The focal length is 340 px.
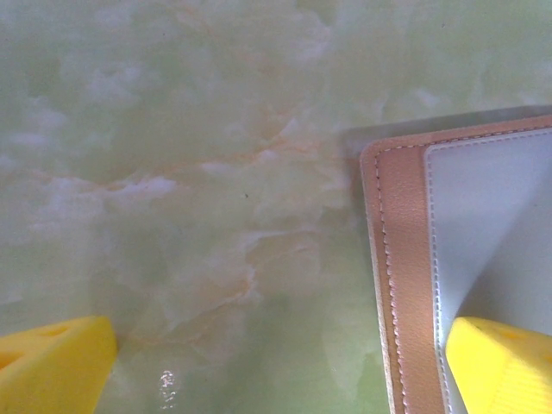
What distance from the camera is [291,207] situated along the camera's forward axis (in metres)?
0.096

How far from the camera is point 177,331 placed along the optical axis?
0.313 feet

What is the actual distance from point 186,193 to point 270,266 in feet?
0.103

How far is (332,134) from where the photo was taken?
0.315ft

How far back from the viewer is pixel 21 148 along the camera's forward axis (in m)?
0.094

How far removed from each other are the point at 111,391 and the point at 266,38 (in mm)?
109

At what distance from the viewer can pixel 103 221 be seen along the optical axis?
0.095 meters

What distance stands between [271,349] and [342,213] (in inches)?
1.73

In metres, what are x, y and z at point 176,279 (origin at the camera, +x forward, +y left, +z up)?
(0.095, 0.028, -0.021)

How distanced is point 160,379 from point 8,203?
0.065 meters

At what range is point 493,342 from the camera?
74 millimetres

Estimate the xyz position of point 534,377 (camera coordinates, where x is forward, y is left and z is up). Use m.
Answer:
(0.063, -0.048, -0.032)

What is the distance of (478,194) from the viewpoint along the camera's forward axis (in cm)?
9.4

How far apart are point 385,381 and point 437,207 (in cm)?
5.2

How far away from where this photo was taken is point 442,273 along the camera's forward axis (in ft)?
0.312

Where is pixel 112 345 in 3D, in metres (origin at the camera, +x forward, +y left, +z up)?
(0.093, 0.045, -0.038)

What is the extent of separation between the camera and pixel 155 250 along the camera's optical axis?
95 millimetres

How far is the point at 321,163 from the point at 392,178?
0.067 ft
